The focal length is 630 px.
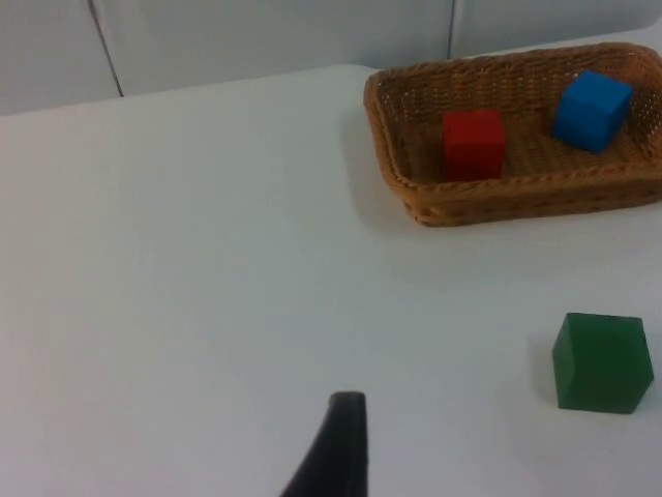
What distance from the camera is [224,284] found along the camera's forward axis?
0.536m

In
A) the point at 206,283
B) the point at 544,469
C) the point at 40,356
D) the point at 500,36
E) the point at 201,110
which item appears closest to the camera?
the point at 544,469

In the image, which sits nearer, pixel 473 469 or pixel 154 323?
pixel 473 469

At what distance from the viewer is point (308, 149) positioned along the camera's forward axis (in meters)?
0.656

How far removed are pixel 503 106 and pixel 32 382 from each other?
1.646 feet

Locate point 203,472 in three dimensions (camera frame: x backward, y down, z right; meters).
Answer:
(-0.425, 0.141, -0.088)

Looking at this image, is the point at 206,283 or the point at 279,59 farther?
the point at 279,59

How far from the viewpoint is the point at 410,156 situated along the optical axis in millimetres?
625

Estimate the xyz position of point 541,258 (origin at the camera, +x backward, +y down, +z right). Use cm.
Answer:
(-54.1, -0.1, 17.5)

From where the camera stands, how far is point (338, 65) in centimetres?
76.2

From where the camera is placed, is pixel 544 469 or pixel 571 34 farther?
pixel 571 34

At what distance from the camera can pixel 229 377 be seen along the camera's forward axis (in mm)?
473

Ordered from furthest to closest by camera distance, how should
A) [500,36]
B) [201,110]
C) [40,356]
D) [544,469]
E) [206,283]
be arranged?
[500,36], [201,110], [206,283], [40,356], [544,469]

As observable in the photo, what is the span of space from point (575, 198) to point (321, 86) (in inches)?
12.82

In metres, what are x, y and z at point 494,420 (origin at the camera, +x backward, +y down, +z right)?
(-0.442, 0.111, 0.111)

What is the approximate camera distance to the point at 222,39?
70.9cm

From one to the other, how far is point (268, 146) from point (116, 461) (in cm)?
35.1

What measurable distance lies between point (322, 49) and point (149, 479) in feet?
1.700

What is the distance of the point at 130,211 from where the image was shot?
60.1cm

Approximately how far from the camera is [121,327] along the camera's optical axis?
50.9 centimetres

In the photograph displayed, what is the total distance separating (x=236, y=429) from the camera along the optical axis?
1.460 ft

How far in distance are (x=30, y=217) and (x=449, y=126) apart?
1.304 feet

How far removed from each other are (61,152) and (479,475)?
51.9 cm
